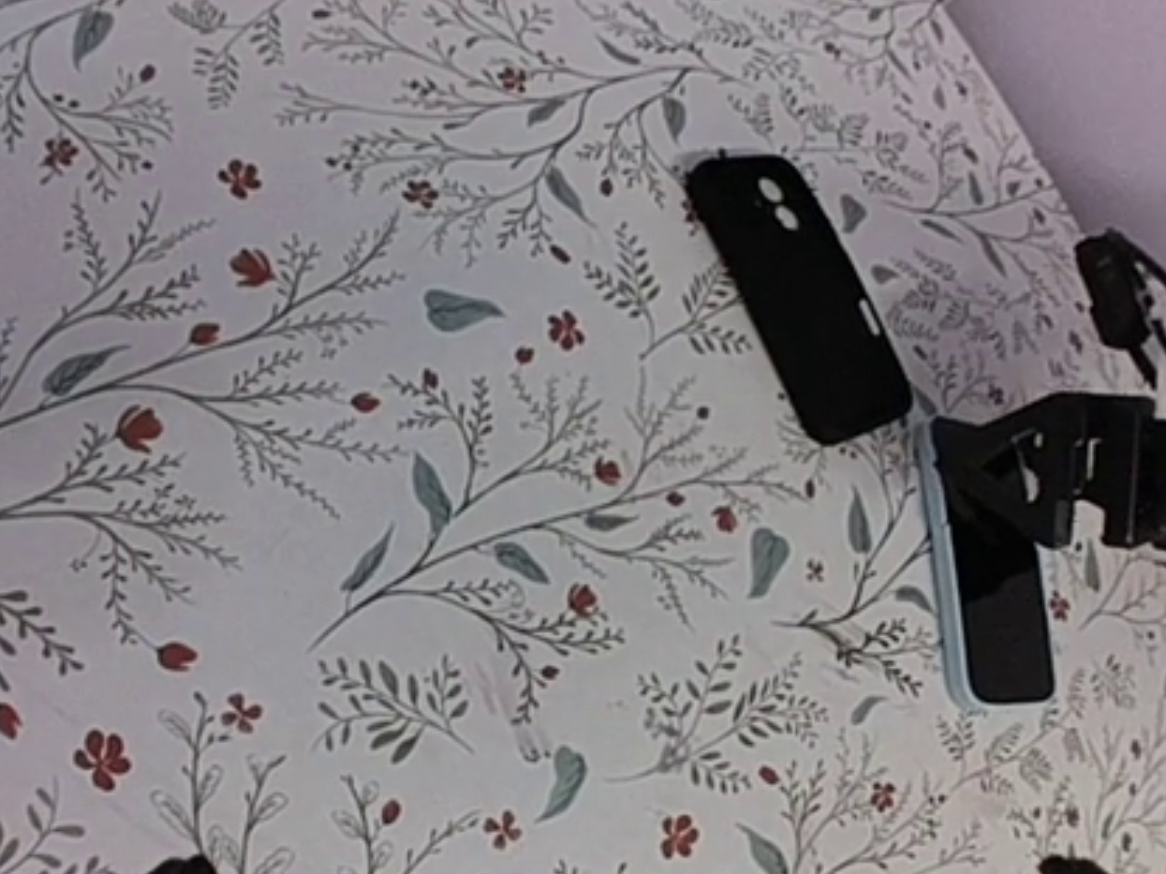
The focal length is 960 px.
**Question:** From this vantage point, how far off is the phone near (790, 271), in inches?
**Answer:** About 18.1 inches.

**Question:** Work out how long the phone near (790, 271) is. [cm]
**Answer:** About 15.3 centimetres.

